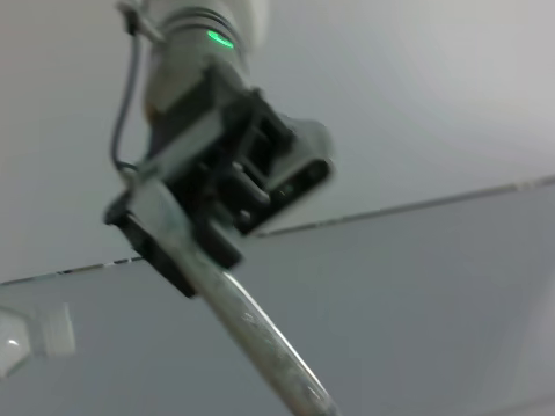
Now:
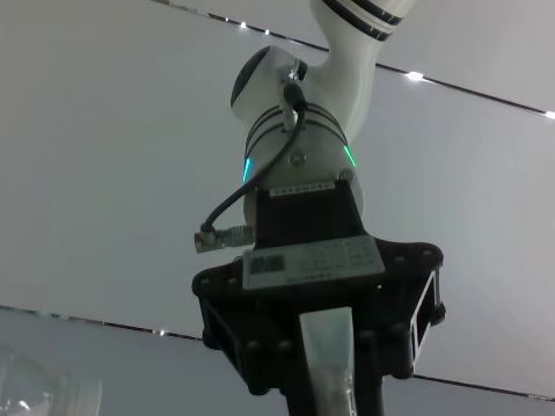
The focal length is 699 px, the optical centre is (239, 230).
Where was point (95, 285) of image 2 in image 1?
[82, 233]
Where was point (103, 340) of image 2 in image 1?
[109, 277]
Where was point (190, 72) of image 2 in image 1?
[84, 3]
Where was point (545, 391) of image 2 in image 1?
[532, 174]
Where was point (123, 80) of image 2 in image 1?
[25, 35]
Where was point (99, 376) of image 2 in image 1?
[114, 309]
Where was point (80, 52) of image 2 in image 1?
out of view
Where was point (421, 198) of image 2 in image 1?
[348, 41]
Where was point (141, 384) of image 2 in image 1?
[154, 302]
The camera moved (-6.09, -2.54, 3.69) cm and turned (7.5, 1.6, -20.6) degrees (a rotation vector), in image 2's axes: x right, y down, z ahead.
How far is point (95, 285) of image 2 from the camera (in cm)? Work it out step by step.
Match in image 1: (82, 233)
Lens distortion: small
Without the rotation = (82, 233) rotated by (-7.5, -1.6, 20.6) degrees = (54, 264)
Parallax in x = 54 - 95 = -41 px
Pixels from centre = 54 - 239 = -185 px
Depth = (focal length * move right - pixels from centre * move ahead) / parallax = (699 * (-6.09) - (-185) * 3.69) / (-41) = (-4256.91 - (-682.65)) / (-41) = -3574.26 / (-41) = 87.2 cm
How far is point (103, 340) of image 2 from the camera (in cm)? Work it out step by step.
Match in image 1: (109, 277)
Lens distortion: small
Without the rotation = (109, 277) rotated by (-7.5, -1.6, 20.6) degrees = (62, 315)
Parallax in x = 62 - 103 = -41 px
Pixels from centre = 62 - 239 = -177 px
Depth = (focal length * move right - pixels from centre * move ahead) / parallax = (699 * (-6.09) - (-177) * 3.69) / (-41) = (-4256.91 - (-653.13)) / (-41) = -3603.78 / (-41) = 87.9 cm
